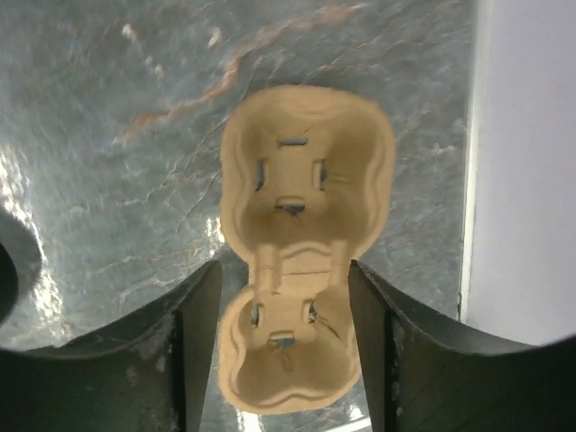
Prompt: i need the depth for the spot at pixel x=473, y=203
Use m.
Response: Roughly 0.305 m

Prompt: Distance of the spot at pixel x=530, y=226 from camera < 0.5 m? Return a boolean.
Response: True

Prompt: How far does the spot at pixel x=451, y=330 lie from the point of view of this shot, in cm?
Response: Roughly 8.0 cm

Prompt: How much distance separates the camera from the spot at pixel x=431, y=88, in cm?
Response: Roughly 26.7 cm

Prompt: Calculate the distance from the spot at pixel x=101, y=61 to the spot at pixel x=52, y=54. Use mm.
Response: Roughly 24 mm

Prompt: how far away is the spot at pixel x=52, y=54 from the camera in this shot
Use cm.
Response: Roughly 19.9 cm

